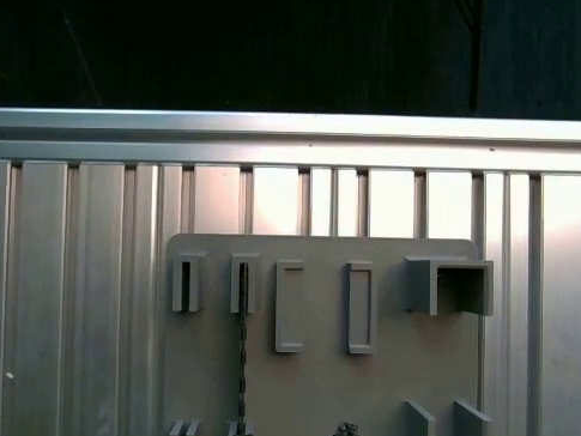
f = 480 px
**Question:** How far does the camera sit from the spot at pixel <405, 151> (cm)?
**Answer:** Roughly 33.6 centimetres from the viewpoint.

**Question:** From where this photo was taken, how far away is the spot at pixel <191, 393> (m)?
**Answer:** Estimated at 0.304 metres.

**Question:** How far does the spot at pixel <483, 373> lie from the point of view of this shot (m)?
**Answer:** Looks like 0.321 metres.

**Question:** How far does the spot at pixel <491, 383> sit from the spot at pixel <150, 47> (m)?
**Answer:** Approximately 1.028 metres.

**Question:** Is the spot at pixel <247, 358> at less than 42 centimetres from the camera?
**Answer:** yes

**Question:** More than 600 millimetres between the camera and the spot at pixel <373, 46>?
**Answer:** yes

